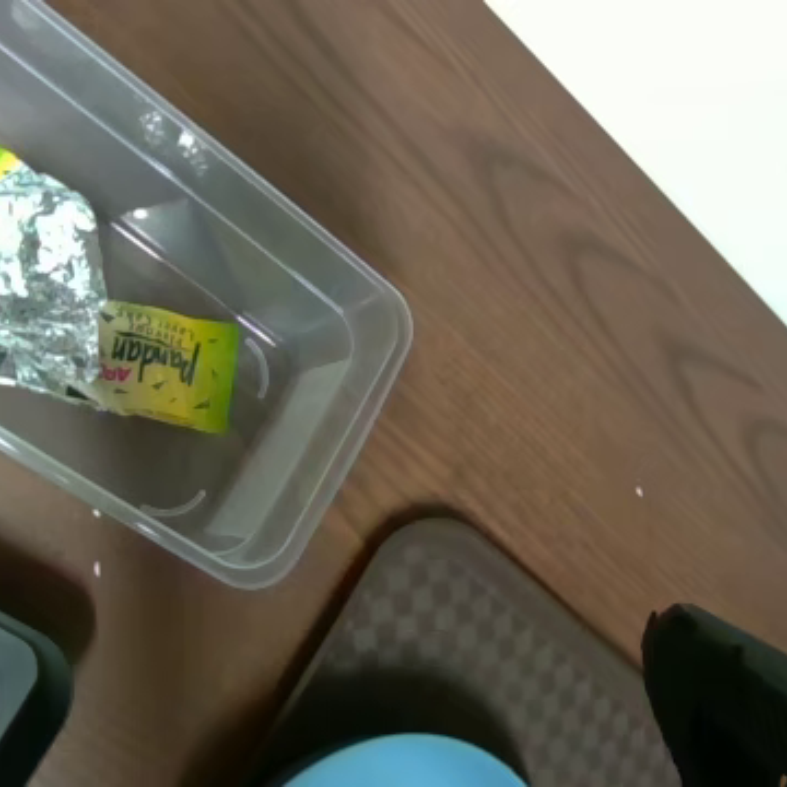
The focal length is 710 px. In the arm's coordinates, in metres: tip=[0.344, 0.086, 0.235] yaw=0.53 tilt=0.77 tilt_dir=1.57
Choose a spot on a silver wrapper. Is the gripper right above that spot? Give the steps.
Silver wrapper: pixel (25, 296)
Going straight down, the gripper lands at: (66, 564)
Gap right in the image ~ -0.027 m
Gap up in the image ~ 0.112 m
Image right, in the arm's axes = (cos(yaw), sin(yaw)) = (cos(0.53), sin(0.53)) = (0.863, 0.506)
Image up, in the arm's axes = (-sin(yaw), cos(yaw)) = (-0.506, 0.863)
Move = gap right * image right + gap up * image up = -0.027 * (0.863, 0.506) + 0.112 * (-0.506, 0.863) = (-0.080, 0.083) m
Goal = tip + move = (0.344, 0.086) + (-0.080, 0.083) = (0.264, 0.169) m
Distance to move = sqrt((-0.080)**2 + 0.083**2) = 0.115 m
Lined up (within 0.02 m)? 0.115 >= 0.02, so no
